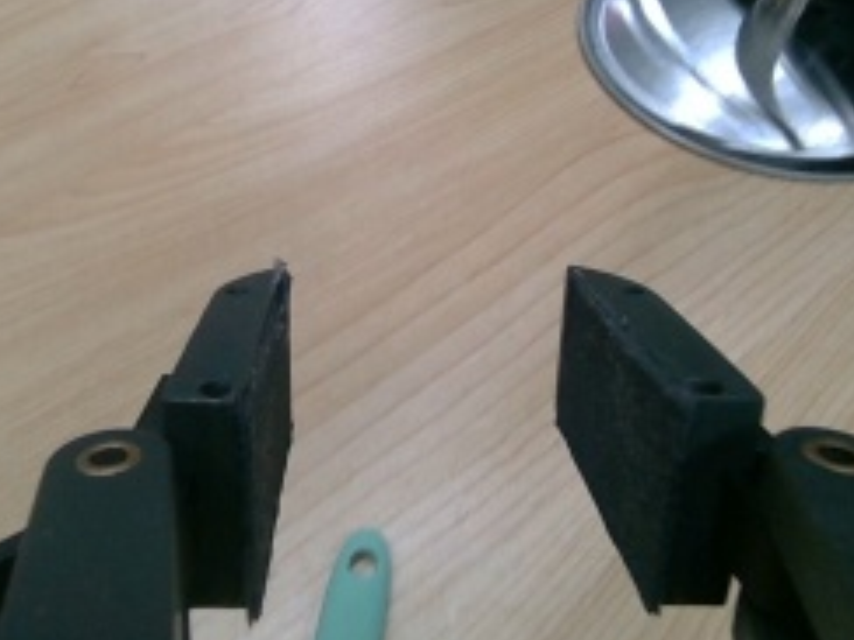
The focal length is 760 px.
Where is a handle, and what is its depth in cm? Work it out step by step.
Pixel: (348, 631)
Edges: (318, 613), (387, 626)
Apparent size = √((387 - 318)² + (626 - 613)²) = 70 px
True size ≈ 1.7 cm
Distance = focal length × true size / apparent size = 760 × 1.7 / 70 = 18.5 cm
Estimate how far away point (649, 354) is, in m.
0.080
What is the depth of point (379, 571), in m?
0.185
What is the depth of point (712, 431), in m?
0.071
